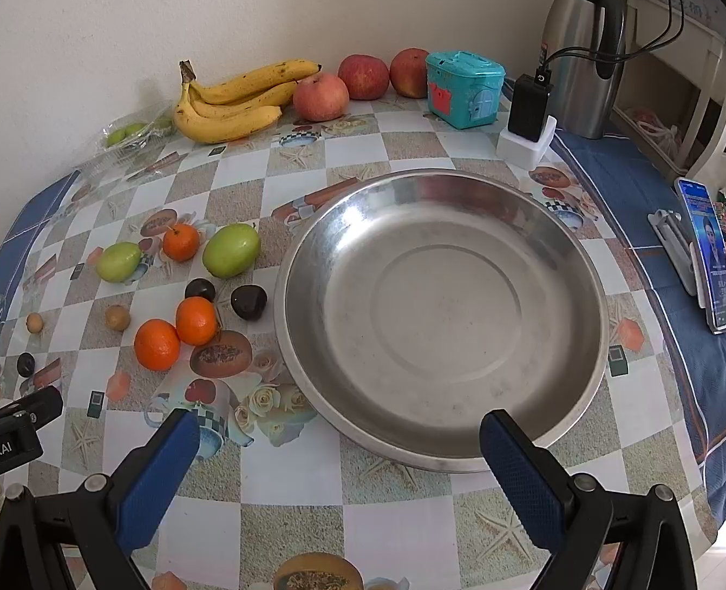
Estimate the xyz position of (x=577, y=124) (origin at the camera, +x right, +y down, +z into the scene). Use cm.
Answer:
(31.6, -25.1, 36.3)

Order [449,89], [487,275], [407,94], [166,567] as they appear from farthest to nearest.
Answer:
[407,94] > [449,89] > [487,275] > [166,567]

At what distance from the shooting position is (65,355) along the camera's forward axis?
0.785ft

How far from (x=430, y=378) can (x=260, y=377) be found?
0.383 ft

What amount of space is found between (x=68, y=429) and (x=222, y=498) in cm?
18.2

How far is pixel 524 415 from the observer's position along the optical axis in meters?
0.185

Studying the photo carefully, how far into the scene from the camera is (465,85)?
12.27 inches

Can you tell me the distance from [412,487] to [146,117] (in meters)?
0.657

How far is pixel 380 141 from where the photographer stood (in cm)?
35.6

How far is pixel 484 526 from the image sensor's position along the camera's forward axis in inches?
6.02

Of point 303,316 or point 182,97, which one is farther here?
point 182,97

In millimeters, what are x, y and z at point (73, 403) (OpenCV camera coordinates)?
(-269, 97, 210)

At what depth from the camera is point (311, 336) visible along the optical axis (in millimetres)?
218

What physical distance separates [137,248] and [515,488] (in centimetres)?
35.3

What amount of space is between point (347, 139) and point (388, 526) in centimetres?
38.0

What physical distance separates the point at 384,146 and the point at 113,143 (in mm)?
499

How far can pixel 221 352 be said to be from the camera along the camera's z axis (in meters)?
0.232

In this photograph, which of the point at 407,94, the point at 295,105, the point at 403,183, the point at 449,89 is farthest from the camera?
the point at 407,94

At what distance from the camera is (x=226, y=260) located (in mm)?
245

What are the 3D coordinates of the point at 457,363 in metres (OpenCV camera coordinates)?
(0.064, 0.045, 0.215)

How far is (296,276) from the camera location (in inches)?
9.07

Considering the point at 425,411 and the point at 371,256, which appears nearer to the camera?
the point at 425,411
